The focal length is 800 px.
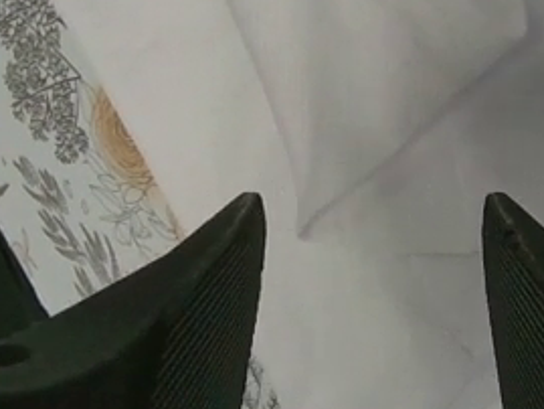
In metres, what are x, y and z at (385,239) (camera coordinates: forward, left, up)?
(0.224, -0.032, -0.010)

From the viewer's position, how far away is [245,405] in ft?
0.959

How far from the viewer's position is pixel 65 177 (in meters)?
0.313

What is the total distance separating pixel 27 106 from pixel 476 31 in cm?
19.1

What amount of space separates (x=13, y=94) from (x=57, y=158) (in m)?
0.031

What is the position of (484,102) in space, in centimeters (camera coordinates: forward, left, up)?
(18.7, -5.2, 2.5)

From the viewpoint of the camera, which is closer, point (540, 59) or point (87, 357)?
point (87, 357)

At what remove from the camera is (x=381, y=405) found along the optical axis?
0.817 feet

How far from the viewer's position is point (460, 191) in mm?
202

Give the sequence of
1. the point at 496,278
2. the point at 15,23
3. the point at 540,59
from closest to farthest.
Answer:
the point at 496,278, the point at 540,59, the point at 15,23

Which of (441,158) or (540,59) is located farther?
(441,158)

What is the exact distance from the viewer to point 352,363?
9.85 inches

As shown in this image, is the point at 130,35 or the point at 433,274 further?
the point at 130,35

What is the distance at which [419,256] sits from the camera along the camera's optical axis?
0.715 ft

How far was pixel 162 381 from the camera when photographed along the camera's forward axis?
87 mm

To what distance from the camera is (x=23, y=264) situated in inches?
13.97

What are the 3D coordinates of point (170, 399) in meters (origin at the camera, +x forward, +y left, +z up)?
(0.090, 0.010, -0.020)

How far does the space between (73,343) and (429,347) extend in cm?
15.8

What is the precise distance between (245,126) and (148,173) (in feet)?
0.172

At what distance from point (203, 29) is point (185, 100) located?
1.02 inches

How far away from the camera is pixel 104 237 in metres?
0.310

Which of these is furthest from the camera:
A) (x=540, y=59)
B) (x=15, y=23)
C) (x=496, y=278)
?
(x=15, y=23)

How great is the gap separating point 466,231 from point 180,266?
0.371 ft
